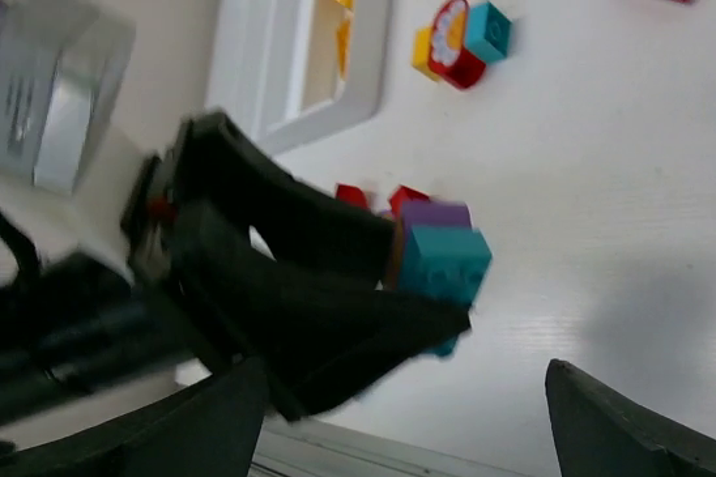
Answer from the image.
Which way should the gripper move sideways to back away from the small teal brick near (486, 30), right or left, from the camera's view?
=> left
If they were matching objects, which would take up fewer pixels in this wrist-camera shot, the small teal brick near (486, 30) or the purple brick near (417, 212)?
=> the small teal brick
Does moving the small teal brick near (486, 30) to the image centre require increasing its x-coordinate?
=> no
